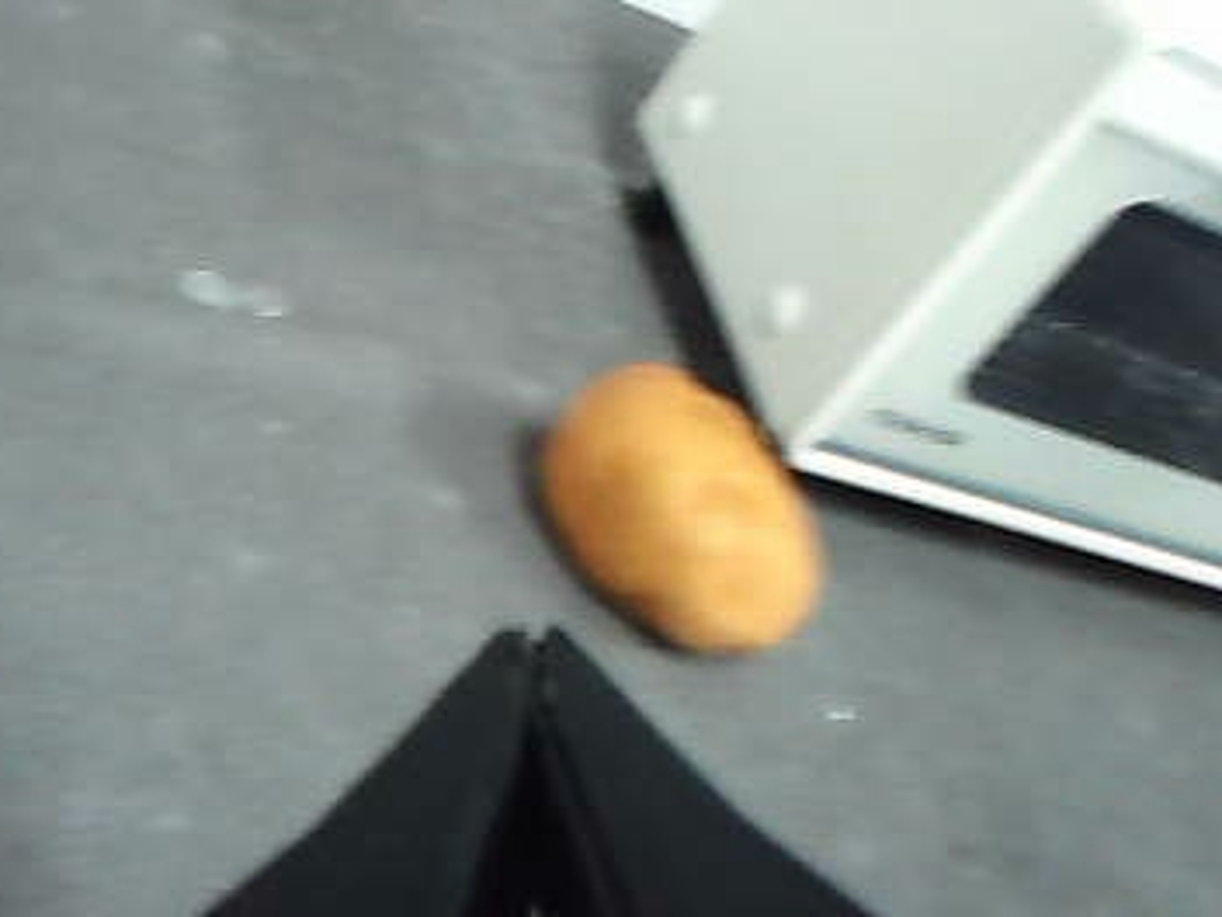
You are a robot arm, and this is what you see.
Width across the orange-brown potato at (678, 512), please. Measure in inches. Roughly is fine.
approximately 3 in
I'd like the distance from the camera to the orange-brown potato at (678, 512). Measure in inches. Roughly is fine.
approximately 17 in
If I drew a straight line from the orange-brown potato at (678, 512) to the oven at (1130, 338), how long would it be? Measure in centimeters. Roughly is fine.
approximately 18 cm
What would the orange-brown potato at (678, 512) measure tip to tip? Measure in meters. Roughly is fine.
approximately 0.09 m
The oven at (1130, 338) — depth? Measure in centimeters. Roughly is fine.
approximately 51 cm
